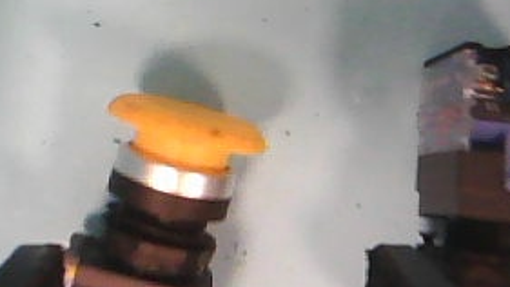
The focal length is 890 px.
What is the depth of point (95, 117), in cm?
23.3
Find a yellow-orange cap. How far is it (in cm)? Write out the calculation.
Location: (187, 135)
Edges: (109, 112), (250, 154)
Apparent size = √((250 - 109)² + (154 - 112)²) = 147 px
Real size ≈ 3.4 cm
Distance = focal length × real size / apparent size = 890 × 3.4 / 147 = 20.6 cm
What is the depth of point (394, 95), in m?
0.235
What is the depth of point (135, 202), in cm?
20.1
